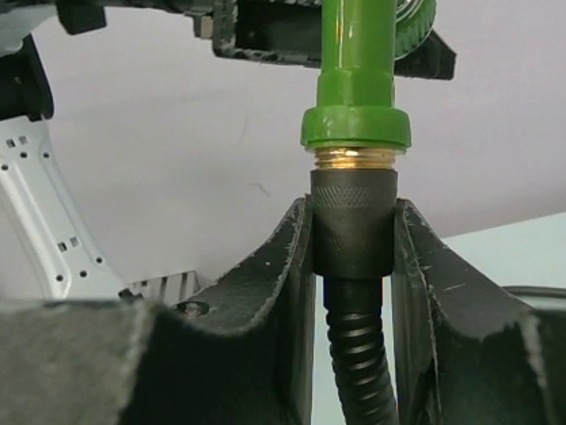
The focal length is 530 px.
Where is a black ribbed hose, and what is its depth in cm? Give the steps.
Pixel: (361, 406)
Opposite edges: (335, 379), (389, 371)
Apparent size = √((389 - 335)² + (379 - 371)²) = 55 px
Real size ≈ 1.4 cm
Depth = focal length · real size / apparent size = 530 · 1.4 / 55 = 13.5 cm
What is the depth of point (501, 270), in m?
0.739
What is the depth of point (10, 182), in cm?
45.5
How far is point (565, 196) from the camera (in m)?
0.940
